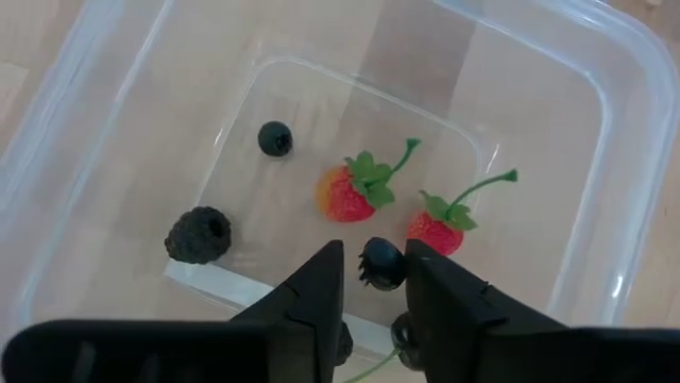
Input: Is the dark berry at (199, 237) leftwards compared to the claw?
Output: yes
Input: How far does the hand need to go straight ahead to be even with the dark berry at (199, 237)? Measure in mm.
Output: 34 millimetres
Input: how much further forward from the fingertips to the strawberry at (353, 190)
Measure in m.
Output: 0.049 metres
